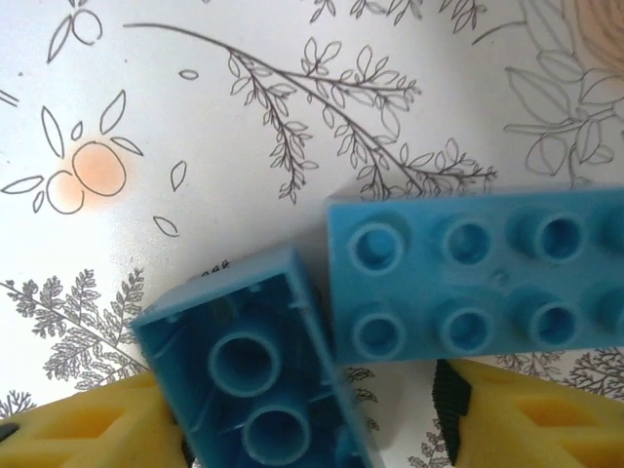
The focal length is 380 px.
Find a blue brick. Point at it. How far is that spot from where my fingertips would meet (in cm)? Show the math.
Where the fingertips would meet: pixel (319, 378), depth ≈ 9.3 cm
Blue brick: pixel (246, 414), depth ≈ 7.5 cm
Ahead = object depth - fingertip depth = 7.5 - 9.3 = -1.8 cm
Right of the fingertips ≈ -1.5 cm
Down from the fingertips ≈ 0.0 cm
Distance = sqrt(ahead^2 + right^2 + down^2) = sqrt((-1.8)^2 + (-1.5)^2 + 0.0^2) = 2.3 cm
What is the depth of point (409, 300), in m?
0.078
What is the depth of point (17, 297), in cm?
9.1
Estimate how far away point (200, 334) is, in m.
0.081
